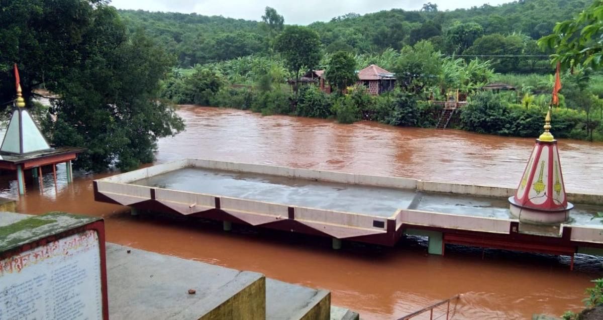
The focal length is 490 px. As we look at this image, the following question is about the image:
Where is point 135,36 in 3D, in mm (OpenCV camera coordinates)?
(-6554, -4873, 19438)

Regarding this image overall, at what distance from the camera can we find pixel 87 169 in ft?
62.7

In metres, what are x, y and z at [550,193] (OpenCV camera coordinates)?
(5.20, 0.70, 10.23)

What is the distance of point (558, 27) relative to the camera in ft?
12.1

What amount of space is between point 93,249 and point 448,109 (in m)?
32.7

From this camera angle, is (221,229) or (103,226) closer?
(103,226)

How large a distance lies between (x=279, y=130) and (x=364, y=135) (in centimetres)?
584

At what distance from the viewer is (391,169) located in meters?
20.9

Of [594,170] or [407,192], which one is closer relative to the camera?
[407,192]

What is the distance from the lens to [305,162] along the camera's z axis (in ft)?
72.6

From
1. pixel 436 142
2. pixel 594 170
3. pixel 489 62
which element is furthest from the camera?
pixel 489 62

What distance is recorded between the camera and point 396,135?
30203mm

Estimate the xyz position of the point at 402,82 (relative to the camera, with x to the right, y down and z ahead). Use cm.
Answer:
(771, -593, 3741)

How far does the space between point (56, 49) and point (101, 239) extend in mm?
16843

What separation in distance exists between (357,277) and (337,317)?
10.7 feet

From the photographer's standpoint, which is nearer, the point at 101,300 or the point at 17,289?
the point at 17,289

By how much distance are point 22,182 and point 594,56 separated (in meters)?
16.9

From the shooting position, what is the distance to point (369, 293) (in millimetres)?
9516

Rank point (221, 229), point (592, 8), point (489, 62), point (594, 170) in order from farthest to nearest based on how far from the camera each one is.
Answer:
point (489, 62) → point (594, 170) → point (221, 229) → point (592, 8)

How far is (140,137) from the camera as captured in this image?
20.8m

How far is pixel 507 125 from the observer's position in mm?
30312

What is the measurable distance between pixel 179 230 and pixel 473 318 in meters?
7.54

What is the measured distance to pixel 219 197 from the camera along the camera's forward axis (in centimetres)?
1153
